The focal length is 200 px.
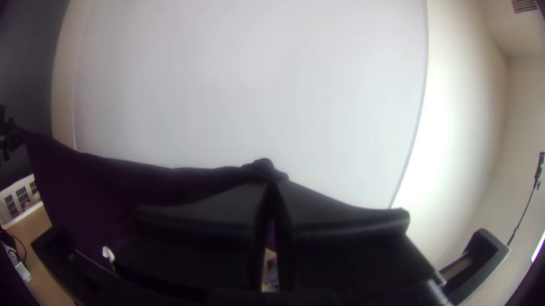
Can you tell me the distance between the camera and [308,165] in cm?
70.3

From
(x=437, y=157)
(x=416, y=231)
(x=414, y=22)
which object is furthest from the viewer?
(x=416, y=231)

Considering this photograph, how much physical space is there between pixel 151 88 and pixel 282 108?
53.8 cm

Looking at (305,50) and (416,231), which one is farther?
(416,231)

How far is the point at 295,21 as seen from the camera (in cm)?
61.9

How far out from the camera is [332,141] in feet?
2.24

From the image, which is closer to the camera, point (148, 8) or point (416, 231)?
point (148, 8)

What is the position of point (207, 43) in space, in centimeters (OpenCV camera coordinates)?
(-24.2, -31.9, 64.2)

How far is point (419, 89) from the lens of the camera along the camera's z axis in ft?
2.07

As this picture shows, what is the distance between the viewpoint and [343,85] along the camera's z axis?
2.134 ft

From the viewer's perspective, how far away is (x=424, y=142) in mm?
663

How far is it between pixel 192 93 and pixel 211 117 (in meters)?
0.12

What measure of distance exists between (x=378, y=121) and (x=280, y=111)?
1.239 ft

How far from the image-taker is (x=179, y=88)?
0.67 metres

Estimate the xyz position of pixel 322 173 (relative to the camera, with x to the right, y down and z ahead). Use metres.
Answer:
(0.187, 0.163, 0.706)

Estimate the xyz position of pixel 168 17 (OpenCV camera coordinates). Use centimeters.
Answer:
(-43.3, -46.7, 62.6)

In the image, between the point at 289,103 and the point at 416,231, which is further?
the point at 416,231

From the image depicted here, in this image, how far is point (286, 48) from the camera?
2.093ft

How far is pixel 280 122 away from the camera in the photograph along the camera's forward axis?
2.228ft

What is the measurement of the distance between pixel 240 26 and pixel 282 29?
0.492ft

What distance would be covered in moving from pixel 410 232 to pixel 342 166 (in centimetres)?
64.4

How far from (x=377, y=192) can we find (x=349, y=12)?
29.14 inches

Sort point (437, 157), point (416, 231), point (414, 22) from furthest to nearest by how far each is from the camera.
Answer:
1. point (416, 231)
2. point (437, 157)
3. point (414, 22)
